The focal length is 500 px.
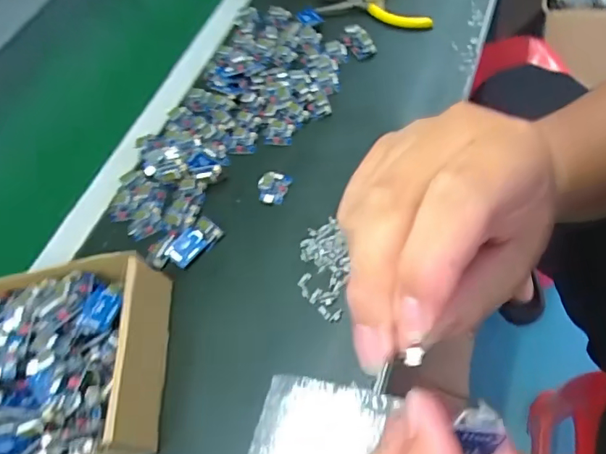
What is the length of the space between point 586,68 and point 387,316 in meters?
1.081

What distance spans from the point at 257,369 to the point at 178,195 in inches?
7.13

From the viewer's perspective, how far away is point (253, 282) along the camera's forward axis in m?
0.459

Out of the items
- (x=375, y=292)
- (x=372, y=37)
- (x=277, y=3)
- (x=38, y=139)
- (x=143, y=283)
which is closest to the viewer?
(x=375, y=292)

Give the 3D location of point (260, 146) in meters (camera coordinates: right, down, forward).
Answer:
(-0.039, -0.081, 0.512)

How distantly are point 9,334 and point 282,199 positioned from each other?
225 millimetres

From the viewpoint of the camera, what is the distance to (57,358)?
400 millimetres

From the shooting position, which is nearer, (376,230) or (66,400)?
(376,230)

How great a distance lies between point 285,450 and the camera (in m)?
0.326

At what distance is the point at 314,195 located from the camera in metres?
0.474

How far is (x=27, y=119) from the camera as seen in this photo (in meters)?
0.924

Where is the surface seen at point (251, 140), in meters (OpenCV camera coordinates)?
(-0.048, -0.088, 0.516)

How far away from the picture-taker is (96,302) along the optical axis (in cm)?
41.6

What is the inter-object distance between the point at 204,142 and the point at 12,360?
238 millimetres

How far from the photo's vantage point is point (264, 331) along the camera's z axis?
0.453 meters

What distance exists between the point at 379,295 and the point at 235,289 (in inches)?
12.41

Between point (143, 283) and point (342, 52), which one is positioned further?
point (342, 52)

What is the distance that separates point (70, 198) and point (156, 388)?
76.2 cm

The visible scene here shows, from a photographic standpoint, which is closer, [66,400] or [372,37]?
[66,400]

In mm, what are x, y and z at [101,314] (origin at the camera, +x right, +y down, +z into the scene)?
(-144, 63, 414)

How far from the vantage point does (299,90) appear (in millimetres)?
525

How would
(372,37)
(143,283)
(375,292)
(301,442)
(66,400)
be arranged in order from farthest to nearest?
(372,37) > (143,283) > (66,400) > (301,442) > (375,292)

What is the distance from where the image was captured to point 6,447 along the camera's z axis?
391 mm
